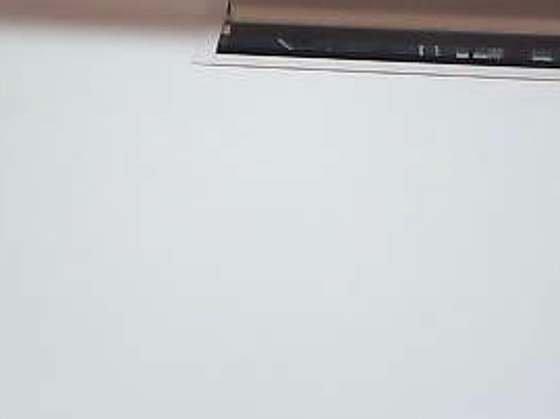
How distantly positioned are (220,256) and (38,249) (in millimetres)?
77

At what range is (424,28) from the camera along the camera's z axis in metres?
0.624

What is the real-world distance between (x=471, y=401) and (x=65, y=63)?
337mm

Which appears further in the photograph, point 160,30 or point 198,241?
point 160,30

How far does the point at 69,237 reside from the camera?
41.4 centimetres

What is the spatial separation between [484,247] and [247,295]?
10.7 centimetres

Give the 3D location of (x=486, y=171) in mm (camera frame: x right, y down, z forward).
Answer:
(102, -19, 464)

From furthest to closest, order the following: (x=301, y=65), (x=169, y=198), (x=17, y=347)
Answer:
1. (x=301, y=65)
2. (x=169, y=198)
3. (x=17, y=347)

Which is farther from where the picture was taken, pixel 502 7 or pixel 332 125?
pixel 502 7

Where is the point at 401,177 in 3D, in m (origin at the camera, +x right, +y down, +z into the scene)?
(0.059, -0.016, 0.460)

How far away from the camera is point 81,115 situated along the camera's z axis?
50.9 centimetres

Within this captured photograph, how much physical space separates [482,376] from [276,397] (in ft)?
0.246

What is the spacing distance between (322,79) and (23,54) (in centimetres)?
18.3

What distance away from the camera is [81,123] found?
500mm

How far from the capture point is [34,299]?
0.379 m

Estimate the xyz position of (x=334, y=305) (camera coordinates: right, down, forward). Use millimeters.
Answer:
(22, 38, 378)

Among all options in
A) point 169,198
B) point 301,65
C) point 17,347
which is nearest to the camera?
point 17,347

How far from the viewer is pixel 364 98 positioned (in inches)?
20.92

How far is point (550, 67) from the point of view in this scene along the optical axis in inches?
22.53

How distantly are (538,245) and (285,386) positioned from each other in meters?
0.140

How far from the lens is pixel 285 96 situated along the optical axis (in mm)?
530

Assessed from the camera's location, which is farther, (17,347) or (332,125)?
(332,125)

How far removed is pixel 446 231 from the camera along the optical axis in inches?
16.58
